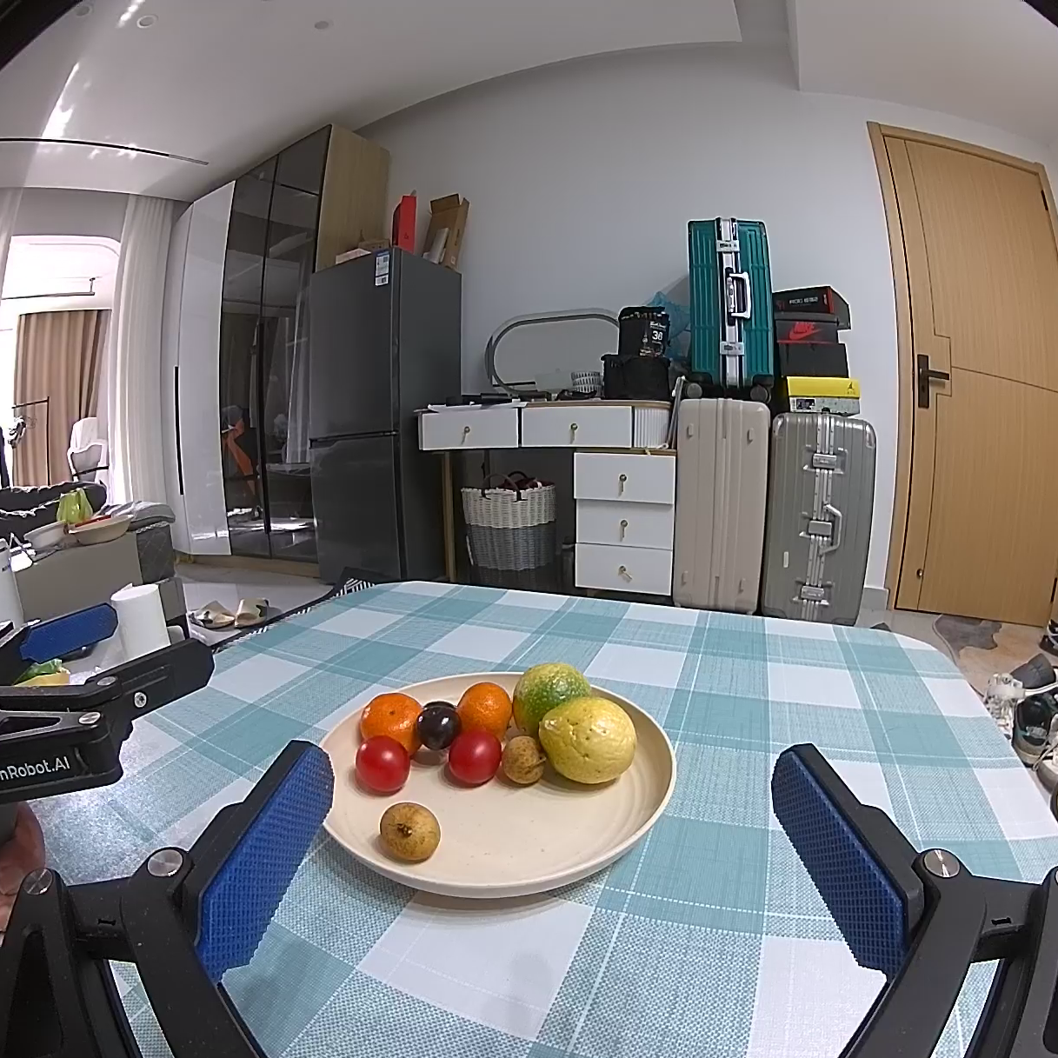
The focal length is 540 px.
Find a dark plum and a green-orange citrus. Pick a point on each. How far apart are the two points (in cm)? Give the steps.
Dark plum: pixel (438, 726), depth ~ 26.9 cm
Green-orange citrus: pixel (548, 690), depth ~ 28.9 cm
Difference in the image plane ~ 6.0 cm
Depth difference = 28.9 - 26.9 = 2.0 cm
Distance = sqrt(difference in the image plane**2 + depth difference**2) = sqrt(6.0**2 + 2.0**2) = 6.3 cm
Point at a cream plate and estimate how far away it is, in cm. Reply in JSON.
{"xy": [598, 860], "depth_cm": 18.3}
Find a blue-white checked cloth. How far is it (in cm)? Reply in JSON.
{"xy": [746, 660], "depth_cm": 41.5}
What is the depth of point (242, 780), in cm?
25.2
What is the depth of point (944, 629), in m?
1.52
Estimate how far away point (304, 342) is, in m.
1.93
